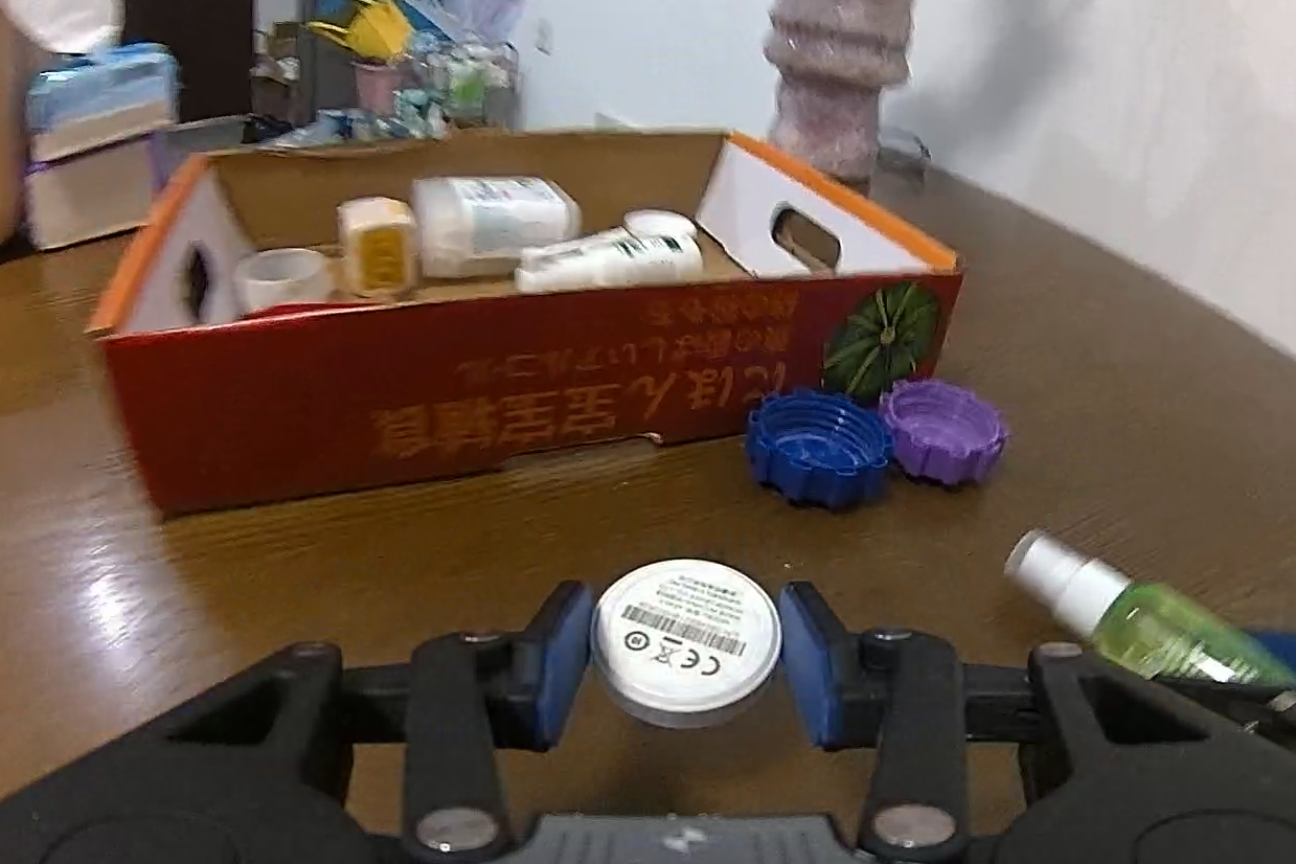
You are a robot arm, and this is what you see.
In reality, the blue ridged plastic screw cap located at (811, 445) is 5.2 cm wide.
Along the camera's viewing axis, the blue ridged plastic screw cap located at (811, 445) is 28.1 cm out.
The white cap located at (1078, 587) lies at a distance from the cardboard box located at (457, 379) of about 20.7 cm.
